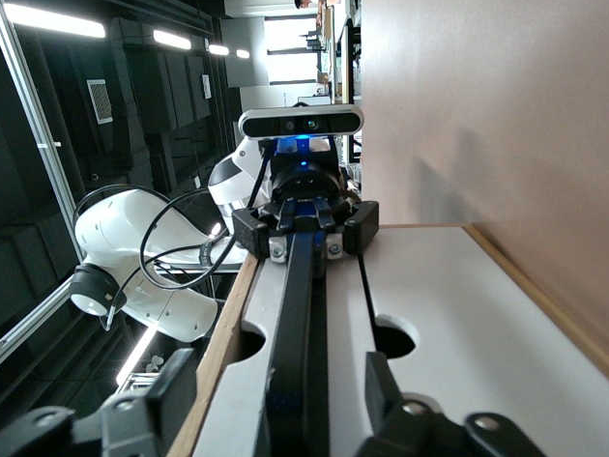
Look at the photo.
* **the spot at (118,428) depth from viewpoint:** 10.1cm
* **the spot at (556,359) depth from viewpoint:** 17.7cm
* **the spot at (277,148) depth from viewpoint:** 33.9cm
* **the spot at (229,437) depth from viewpoint:** 14.8cm
* **the spot at (466,297) depth from viewpoint:** 23.3cm
* **the spot at (504,418) depth from viewpoint:** 10.3cm
* **the spot at (229,437) to the spot at (277,148) straight line:** 24.7cm
* **the spot at (138,243) depth estimate:** 50.7cm
